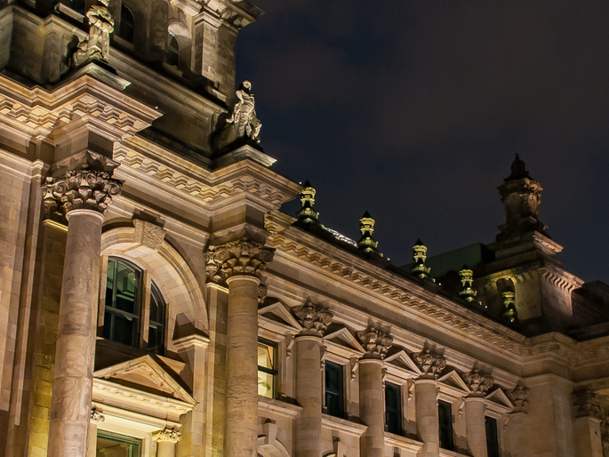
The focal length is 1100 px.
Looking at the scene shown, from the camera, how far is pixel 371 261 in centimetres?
4023

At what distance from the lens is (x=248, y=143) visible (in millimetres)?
31797

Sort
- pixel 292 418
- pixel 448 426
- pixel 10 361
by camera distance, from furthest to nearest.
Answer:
pixel 448 426
pixel 292 418
pixel 10 361

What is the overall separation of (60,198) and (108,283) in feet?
11.1

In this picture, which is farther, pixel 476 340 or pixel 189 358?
pixel 476 340

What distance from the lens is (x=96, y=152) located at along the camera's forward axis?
90.2ft

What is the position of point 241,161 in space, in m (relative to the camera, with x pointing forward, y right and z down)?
(30.90, -1.76, -1.87)

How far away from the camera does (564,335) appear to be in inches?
1853

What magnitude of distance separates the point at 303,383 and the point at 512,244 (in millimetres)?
18704

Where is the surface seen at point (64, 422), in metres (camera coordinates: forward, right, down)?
(24.54, -5.39, 4.37)

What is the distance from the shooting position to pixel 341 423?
122ft

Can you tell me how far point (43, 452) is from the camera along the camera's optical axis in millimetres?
25239

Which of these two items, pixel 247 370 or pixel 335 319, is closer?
pixel 247 370

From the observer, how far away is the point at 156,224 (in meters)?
30.5

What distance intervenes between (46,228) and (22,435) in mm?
5311

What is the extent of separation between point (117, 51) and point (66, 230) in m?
6.92

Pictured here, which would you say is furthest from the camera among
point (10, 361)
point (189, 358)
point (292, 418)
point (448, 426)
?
point (448, 426)

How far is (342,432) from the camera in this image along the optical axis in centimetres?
3746

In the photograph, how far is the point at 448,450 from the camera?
42.1 metres

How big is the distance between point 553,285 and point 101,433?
27.8 metres

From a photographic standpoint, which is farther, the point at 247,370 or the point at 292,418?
the point at 292,418

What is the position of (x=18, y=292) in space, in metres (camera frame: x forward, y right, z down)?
(26.33, -6.85, 1.55)

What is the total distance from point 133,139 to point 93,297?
514cm
